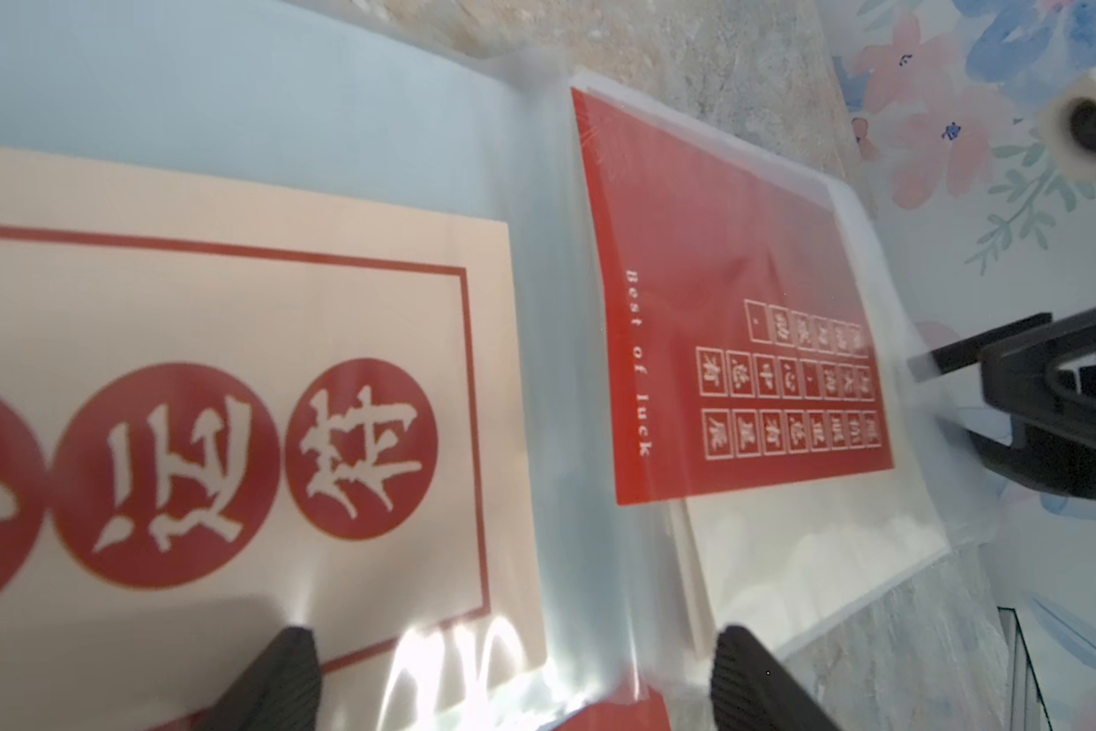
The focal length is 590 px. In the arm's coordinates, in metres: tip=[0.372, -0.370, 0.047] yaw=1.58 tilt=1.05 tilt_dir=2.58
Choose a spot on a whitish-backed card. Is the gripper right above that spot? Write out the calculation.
Whitish-backed card: pixel (91, 418)
Spot straight below the gripper: (451, 637)
Offset right in the picture ≈ -0.061 m
Offset up in the picture ≈ 0.030 m
Picture right, in the arm's axes = (cos(yaw), sin(yaw)) = (cos(1.58), sin(1.58)) = (-0.009, 1.000)
Picture up, in the arm's axes = (-sin(yaw), cos(yaw)) = (-1.000, -0.009)
Move = offset right × picture right + offset up × picture up = -0.061 × (-0.009, 1.000) + 0.030 × (-1.000, -0.009) = (-0.029, -0.061) m
Target = tip + move = (0.372, -0.370) + (-0.029, -0.061) = (0.343, -0.431) m
Distance to move = √((-0.029)² + (-0.061)²) = 0.068 m
Lined up (within 0.02 m)? 0.068 ≥ 0.02, so no
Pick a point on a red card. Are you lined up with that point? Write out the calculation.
Red card: pixel (738, 334)
Spot straight below the gripper: (451, 637)
Offset right in the picture ≈ 0.077 m
Offset up in the picture ≈ 0.065 m
Picture right, in the arm's axes = (cos(yaw), sin(yaw)) = (cos(1.58), sin(1.58)) = (-0.009, 1.000)
Picture up, in the arm's axes = (-sin(yaw), cos(yaw)) = (-1.000, -0.009)
Move = offset right × picture right + offset up × picture up = 0.077 × (-0.009, 1.000) + 0.065 × (-1.000, -0.009) = (-0.066, 0.076) m
Target = tip + move = (0.372, -0.370) + (-0.066, 0.076) = (0.306, -0.294) m
Distance to move = √((-0.066)² + 0.076²) = 0.101 m
Lined up (within 0.02 m)? 0.101 ≥ 0.02, so no
